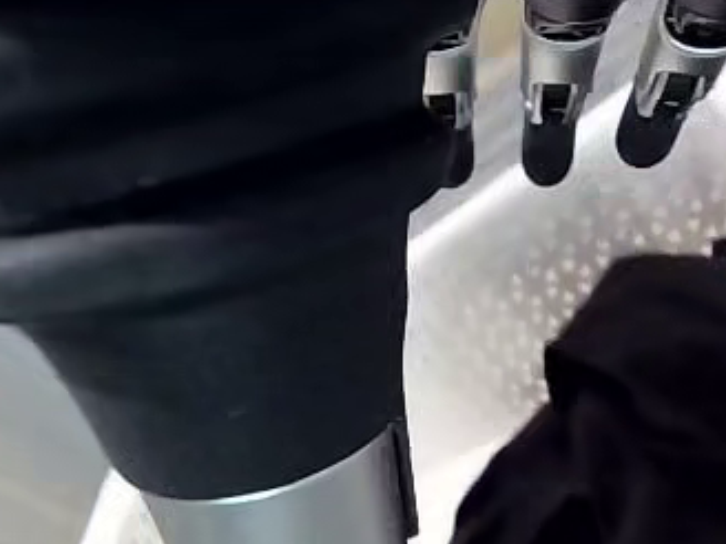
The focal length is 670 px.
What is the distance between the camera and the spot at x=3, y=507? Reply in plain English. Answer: Measured from the camera, the spot at x=3, y=507 is 51.4 cm away.
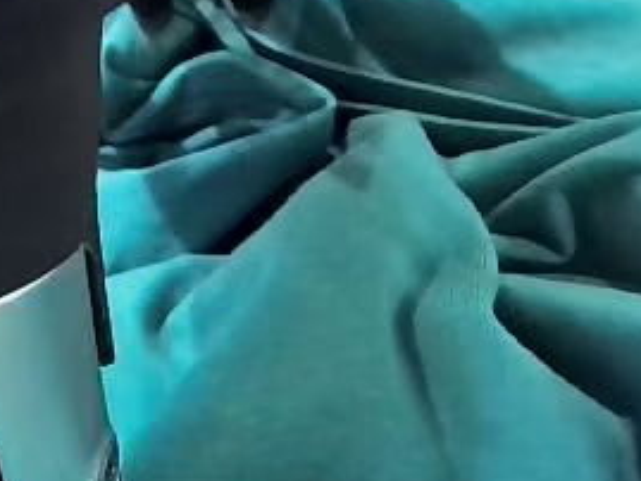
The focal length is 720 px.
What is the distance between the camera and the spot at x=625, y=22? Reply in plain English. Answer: Measured from the camera, the spot at x=625, y=22 is 16.8 cm away.
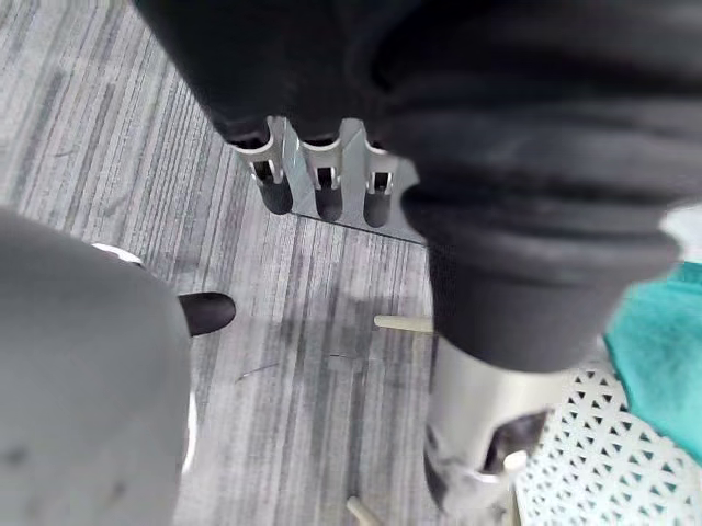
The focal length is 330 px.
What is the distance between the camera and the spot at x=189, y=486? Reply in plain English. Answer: Measured from the camera, the spot at x=189, y=486 is 51.6 cm away.
